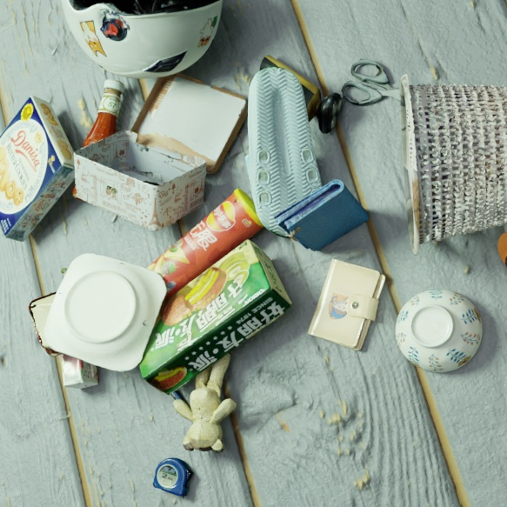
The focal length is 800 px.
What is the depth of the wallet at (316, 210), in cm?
110.7
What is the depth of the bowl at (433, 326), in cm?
105.6
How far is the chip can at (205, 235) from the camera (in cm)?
121.8
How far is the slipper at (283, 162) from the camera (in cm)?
116.1
